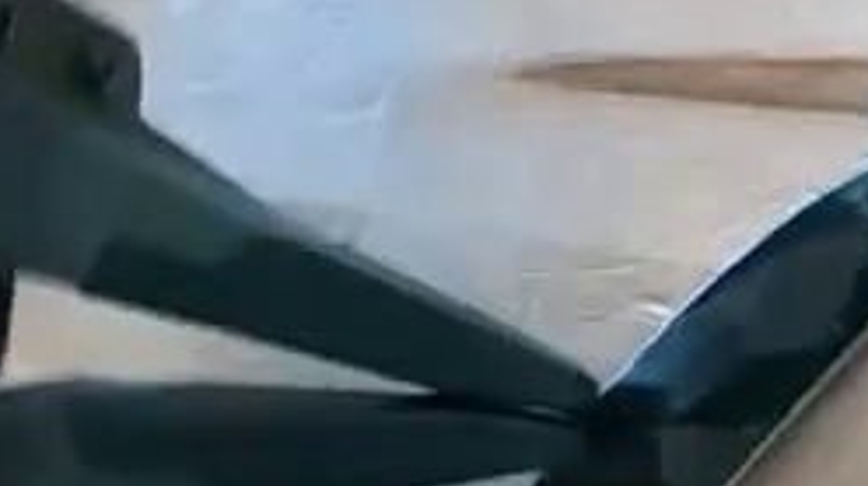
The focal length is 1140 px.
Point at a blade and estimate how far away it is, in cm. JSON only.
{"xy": [754, 347], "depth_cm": 10.4}
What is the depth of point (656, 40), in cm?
10.9
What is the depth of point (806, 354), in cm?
10.0
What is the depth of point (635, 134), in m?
0.112
